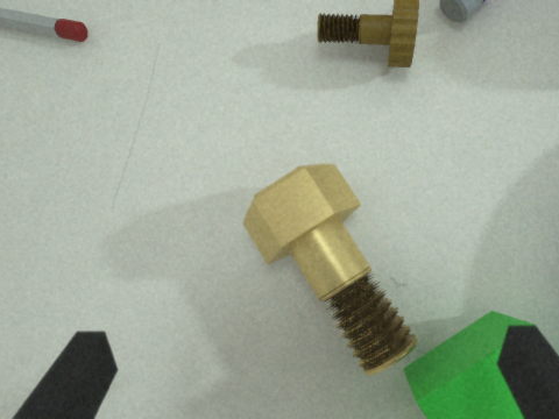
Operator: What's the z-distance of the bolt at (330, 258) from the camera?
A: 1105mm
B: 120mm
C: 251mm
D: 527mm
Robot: B
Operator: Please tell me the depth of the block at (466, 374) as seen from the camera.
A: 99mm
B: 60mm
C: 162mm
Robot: A
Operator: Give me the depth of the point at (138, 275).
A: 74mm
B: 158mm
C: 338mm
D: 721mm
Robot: B
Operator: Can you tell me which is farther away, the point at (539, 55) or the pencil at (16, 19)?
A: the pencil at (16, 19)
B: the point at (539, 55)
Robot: A
